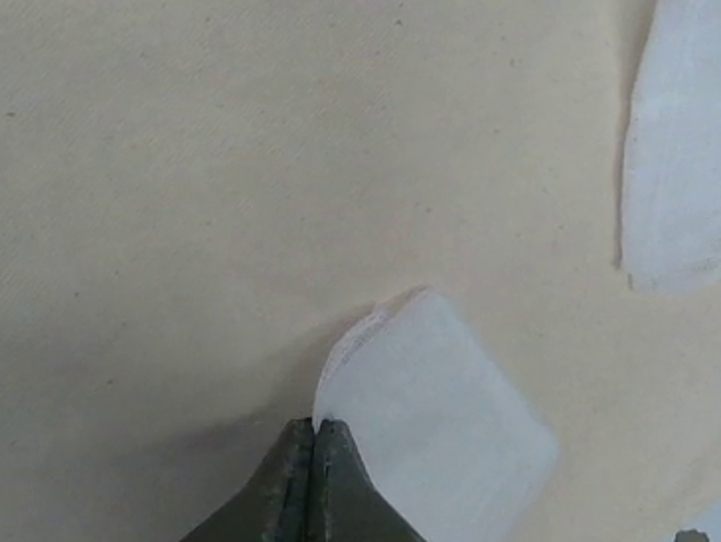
1. Quick one: depth of point x=589, y=378? A rough figure will do. Answer in a sentence.
From the look of it, point x=589, y=378 is 19 cm from the camera.
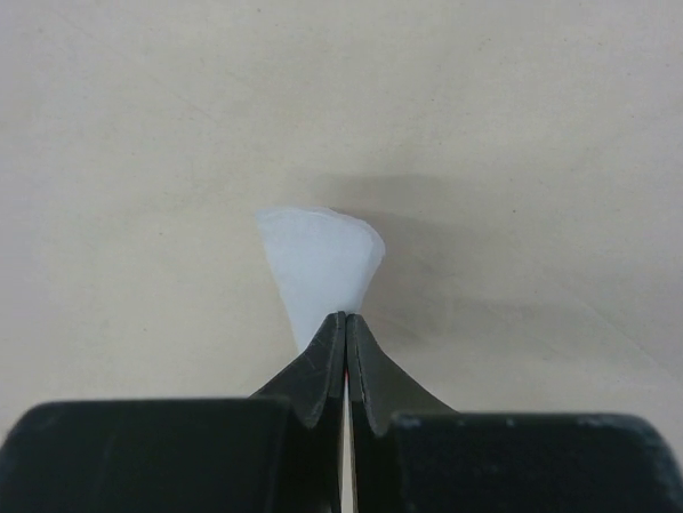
2. Quick one: depth of point x=406, y=181? A rough figure will do. Answer in a sentence.
From the look of it, point x=406, y=181 is 18 cm from the camera.
